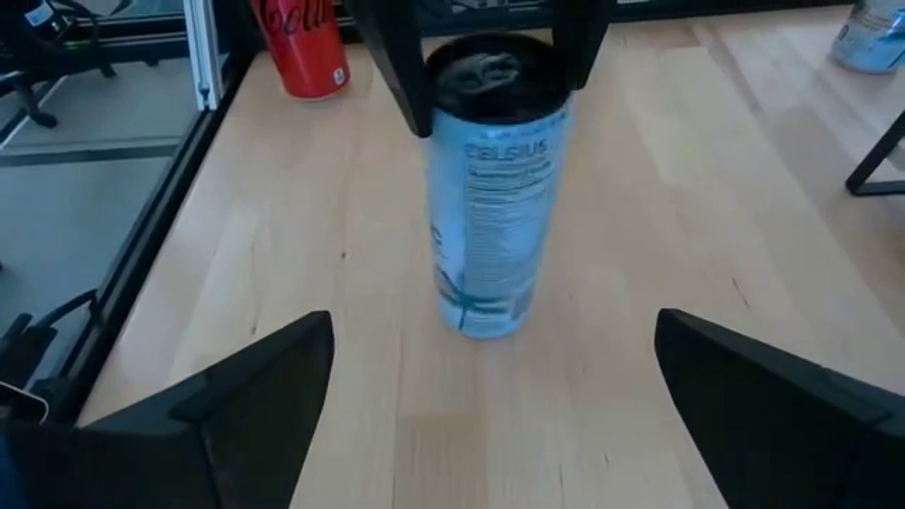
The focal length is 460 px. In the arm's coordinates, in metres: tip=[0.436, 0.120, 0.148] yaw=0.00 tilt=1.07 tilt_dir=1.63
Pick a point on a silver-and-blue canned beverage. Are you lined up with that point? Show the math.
Silver-and-blue canned beverage: at (504, 103)
Going straight down, the gripper lands at: (506, 490)
Offset right in the picture: about 0.007 m
Offset up in the picture: about 0.076 m
Picture right, in the arm's axes = (cos(yaw), sin(yaw)) = (cos(0.00), sin(0.00)) = (1.000, 0.000)
Picture up, in the arm's axes = (-sin(yaw), cos(yaw)) = (0.000, 1.000)
Move = offset right * picture right + offset up * picture up = 0.007 * (1.000, 0.000) + 0.076 * (0.000, 1.000) = (0.007, 0.076) m
Goal = tip + move = (0.436, 0.120) + (0.007, 0.076) = (0.443, 0.196) m
Distance to move = sqrt(0.007^2 + 0.076^2) = 0.076 m
Lined up (within 0.02 m)? 0.076 >= 0.02, so no
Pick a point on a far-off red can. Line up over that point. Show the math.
Far-off red can: at (300, 28)
Going straight down, the gripper lands at: (506, 490)
Offset right in the picture: about -0.146 m
Offset up in the picture: about 0.332 m
Picture right, in the arm's axes = (cos(yaw), sin(yaw)) = (cos(0.00), sin(0.00)) = (1.000, 0.000)
Picture up, in the arm's axes = (-sin(yaw), cos(yaw)) = (0.000, 1.000)
Move = offset right * picture right + offset up * picture up = -0.146 * (1.000, 0.000) + 0.332 * (0.000, 1.000) = (-0.146, 0.332) m
Goal = tip + move = (0.436, 0.120) + (-0.146, 0.332) = (0.290, 0.452) m
Distance to move = sqrt((-0.146)^2 + 0.332^2) = 0.363 m
Already lined up (within 0.02 m)? 0.363 >= 0.02, so no
